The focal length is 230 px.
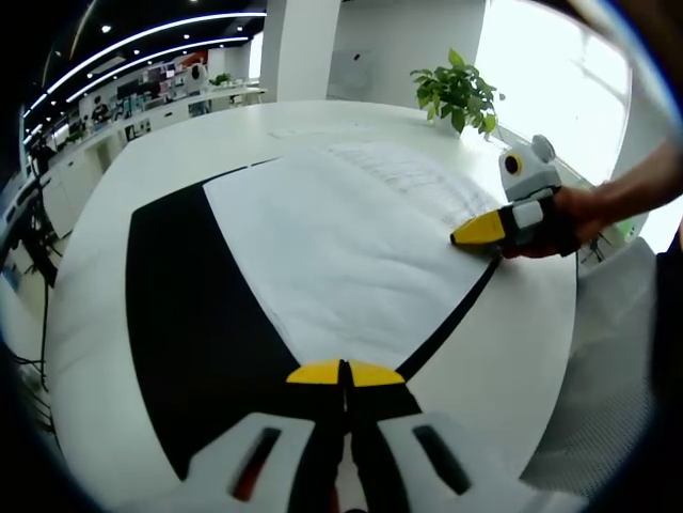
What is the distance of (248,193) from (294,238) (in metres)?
0.10

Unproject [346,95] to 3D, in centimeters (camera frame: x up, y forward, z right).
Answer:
(243.6, 278.6, 2.9)

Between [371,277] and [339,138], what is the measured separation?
0.37m

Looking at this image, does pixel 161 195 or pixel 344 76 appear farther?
pixel 344 76

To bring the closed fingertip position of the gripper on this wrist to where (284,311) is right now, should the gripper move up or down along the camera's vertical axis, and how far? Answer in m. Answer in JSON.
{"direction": "up", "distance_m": 0.023}

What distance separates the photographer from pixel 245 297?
0.476 ft

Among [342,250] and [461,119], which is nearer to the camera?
[342,250]

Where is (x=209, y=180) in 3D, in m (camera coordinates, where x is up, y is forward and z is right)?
(0.104, 0.255, -0.184)

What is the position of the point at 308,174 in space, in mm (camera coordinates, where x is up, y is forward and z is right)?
(104, 271, -45)

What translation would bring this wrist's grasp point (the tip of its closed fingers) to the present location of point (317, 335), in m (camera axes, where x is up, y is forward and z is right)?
(0.010, 0.017, -0.020)

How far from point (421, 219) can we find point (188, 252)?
0.23 metres

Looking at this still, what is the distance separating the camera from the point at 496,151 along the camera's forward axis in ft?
2.59

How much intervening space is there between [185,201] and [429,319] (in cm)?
28.6

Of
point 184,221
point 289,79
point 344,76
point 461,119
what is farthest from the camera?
point 344,76

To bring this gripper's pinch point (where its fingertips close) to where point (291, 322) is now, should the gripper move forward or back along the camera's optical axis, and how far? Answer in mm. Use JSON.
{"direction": "forward", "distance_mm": 21}

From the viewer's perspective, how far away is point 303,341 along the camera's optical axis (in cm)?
12.8

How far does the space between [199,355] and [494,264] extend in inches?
10.95

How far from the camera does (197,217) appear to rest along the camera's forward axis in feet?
0.65

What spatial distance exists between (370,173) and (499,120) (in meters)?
2.44

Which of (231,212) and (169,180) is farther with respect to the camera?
(169,180)

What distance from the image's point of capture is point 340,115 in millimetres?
622

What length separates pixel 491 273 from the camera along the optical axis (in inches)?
7.72

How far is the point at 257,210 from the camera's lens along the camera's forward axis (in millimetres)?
213

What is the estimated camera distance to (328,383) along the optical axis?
3.25 inches

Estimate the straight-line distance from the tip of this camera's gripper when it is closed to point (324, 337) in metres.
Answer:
0.02

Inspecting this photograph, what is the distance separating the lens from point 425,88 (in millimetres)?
684

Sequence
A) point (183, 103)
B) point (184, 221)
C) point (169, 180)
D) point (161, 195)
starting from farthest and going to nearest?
point (183, 103)
point (169, 180)
point (161, 195)
point (184, 221)
